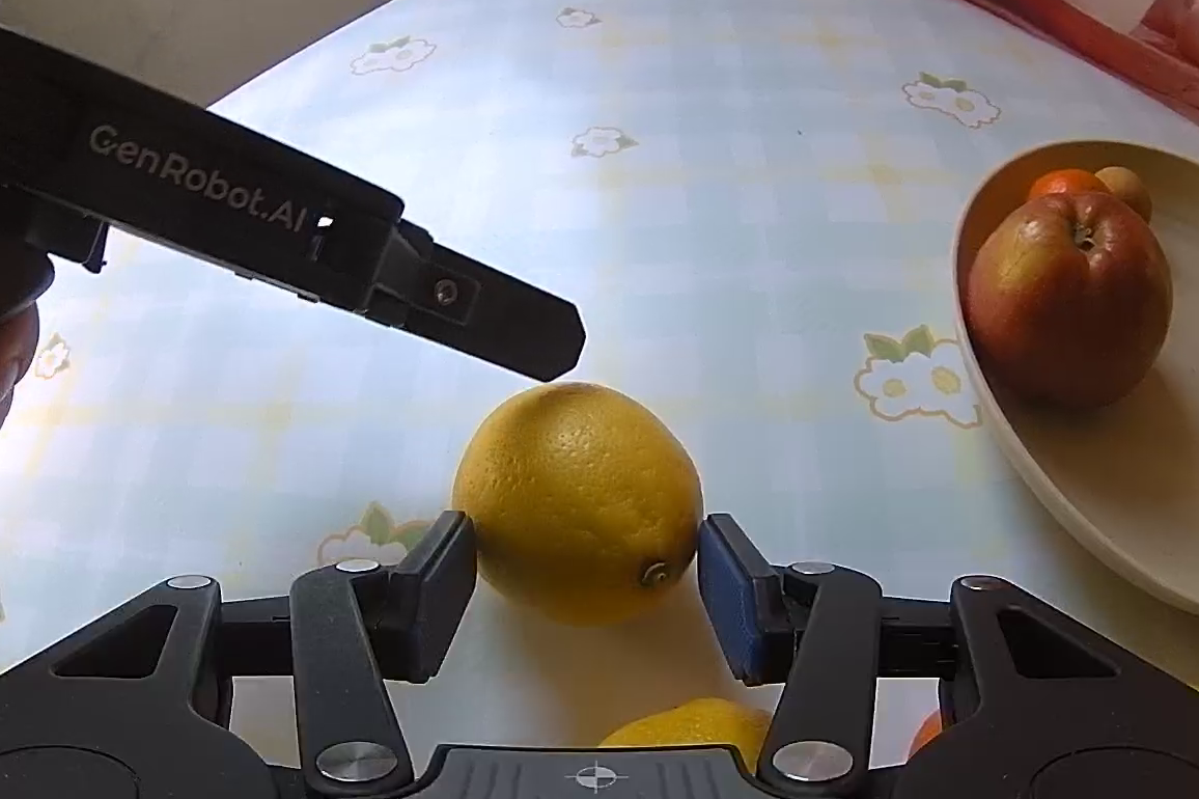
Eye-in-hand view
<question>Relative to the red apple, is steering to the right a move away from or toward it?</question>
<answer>toward</answer>
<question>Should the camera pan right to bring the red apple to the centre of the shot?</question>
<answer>yes</answer>
